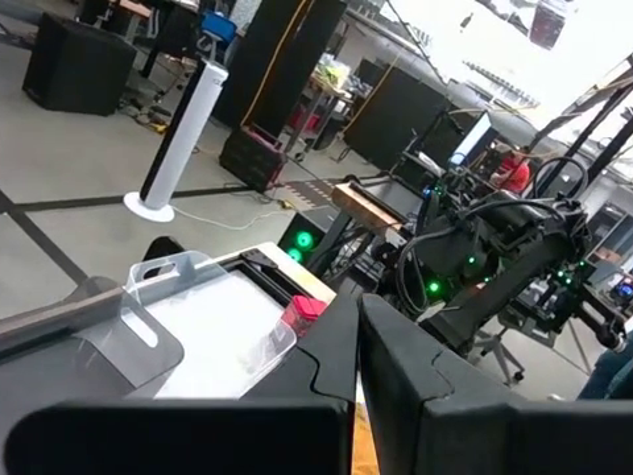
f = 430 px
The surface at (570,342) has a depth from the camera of 457.0 cm.
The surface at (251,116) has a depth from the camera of 397.0 cm.
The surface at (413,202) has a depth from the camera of 238.9 cm.
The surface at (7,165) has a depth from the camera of 214.2 cm.
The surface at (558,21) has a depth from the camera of 412.6 cm.
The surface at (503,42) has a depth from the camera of 439.6 cm.
